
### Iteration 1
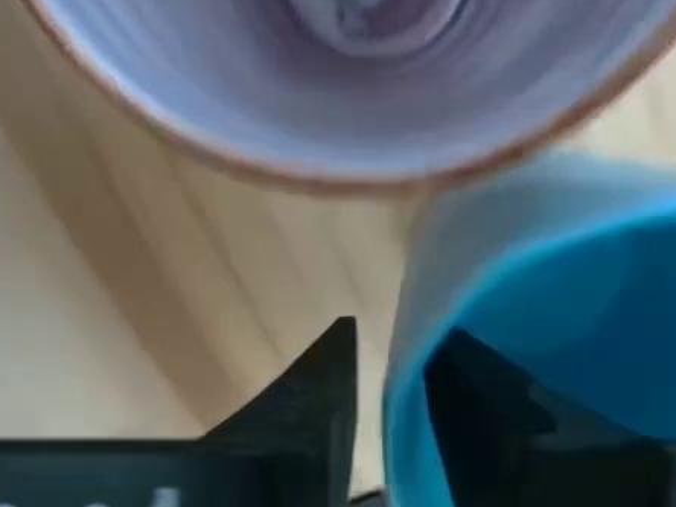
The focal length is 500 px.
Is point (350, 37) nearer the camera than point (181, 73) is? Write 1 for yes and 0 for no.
0
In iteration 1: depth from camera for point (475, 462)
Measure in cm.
7.3 centimetres

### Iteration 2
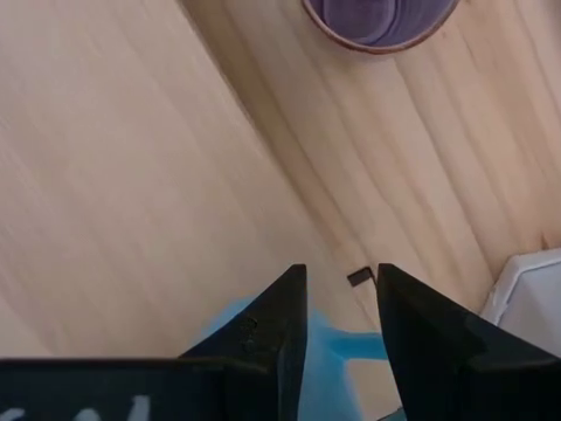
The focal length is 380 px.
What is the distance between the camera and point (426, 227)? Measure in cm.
31.5 centimetres
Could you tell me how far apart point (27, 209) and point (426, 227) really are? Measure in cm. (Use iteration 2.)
27.6 centimetres
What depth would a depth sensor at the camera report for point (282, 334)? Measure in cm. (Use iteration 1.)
18.5 centimetres
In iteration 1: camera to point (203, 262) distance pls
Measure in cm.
17.7 centimetres
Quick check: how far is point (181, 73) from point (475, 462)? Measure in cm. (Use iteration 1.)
7.0 centimetres
